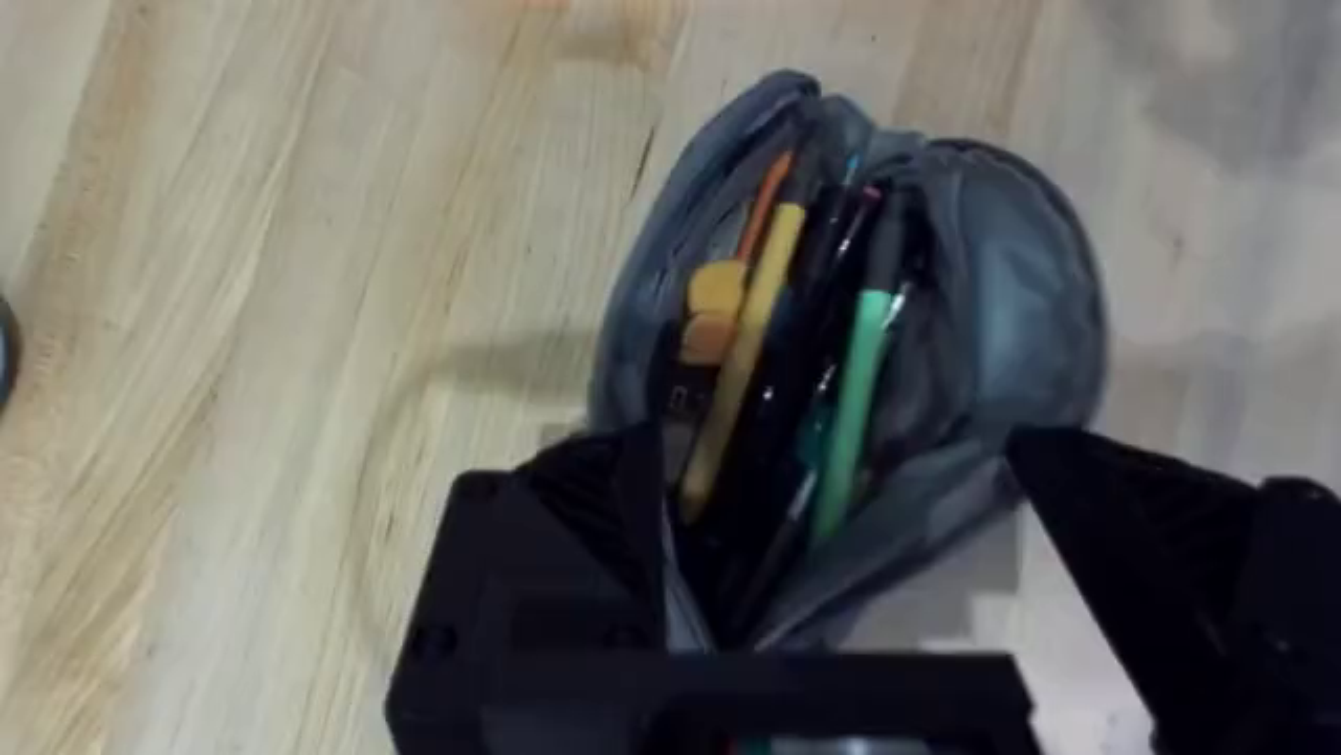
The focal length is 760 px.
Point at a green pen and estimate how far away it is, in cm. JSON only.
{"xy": [887, 286], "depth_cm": 25.0}
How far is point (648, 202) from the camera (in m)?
0.302
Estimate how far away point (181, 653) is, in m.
0.296
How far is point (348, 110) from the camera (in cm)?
30.7
